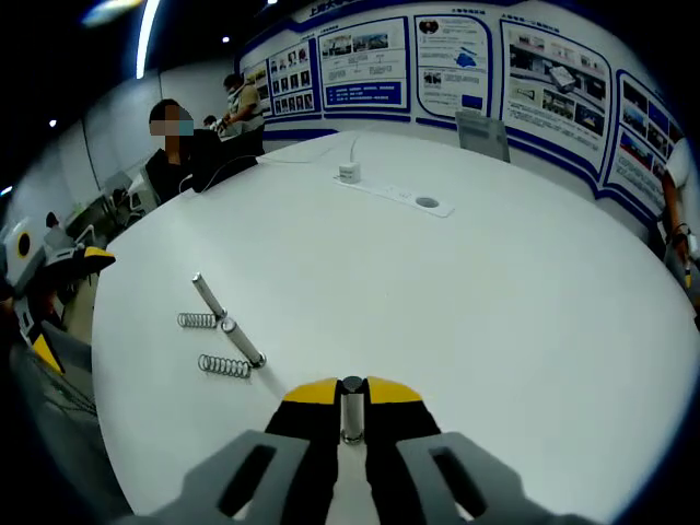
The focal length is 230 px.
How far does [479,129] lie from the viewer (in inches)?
38.29

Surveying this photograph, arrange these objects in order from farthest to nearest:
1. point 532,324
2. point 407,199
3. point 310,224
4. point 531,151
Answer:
point 531,151
point 407,199
point 310,224
point 532,324

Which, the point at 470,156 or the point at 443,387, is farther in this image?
the point at 470,156

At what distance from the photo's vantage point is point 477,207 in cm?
36.9

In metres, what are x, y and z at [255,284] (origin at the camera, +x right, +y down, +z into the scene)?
(-0.114, 0.017, 0.248)

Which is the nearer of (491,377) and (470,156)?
(491,377)

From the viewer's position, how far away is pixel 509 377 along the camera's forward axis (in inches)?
5.89

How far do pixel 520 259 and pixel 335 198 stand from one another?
32.1cm

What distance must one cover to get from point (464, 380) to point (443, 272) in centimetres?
12.7

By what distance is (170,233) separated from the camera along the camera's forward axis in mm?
371

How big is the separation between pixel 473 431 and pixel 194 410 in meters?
0.228

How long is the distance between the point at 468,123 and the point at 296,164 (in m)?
1.005

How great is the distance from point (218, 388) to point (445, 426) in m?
0.187

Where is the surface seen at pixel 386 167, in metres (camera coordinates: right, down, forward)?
(0.080, -0.253, 0.525)

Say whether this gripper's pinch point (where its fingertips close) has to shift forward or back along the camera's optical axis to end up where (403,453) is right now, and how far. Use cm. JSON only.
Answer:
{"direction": "back", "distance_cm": 7.4}

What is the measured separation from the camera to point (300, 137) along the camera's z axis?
9.654ft

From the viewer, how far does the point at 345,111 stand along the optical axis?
86.92 inches

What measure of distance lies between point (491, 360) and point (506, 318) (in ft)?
0.181

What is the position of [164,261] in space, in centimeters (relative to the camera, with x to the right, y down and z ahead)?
(-32.5, -1.5, 29.6)

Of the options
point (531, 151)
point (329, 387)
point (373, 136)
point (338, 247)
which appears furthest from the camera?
point (531, 151)

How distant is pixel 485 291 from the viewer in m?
0.223

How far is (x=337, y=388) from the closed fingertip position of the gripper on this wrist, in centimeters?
3.3

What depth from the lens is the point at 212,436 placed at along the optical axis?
121 mm

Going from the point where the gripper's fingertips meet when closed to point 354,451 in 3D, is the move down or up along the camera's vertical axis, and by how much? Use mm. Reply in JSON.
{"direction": "down", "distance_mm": 63}

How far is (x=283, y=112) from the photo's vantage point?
109.49 inches

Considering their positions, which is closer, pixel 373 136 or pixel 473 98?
pixel 373 136

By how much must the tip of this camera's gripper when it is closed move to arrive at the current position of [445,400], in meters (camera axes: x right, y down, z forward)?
(0.066, 0.038, 0.021)
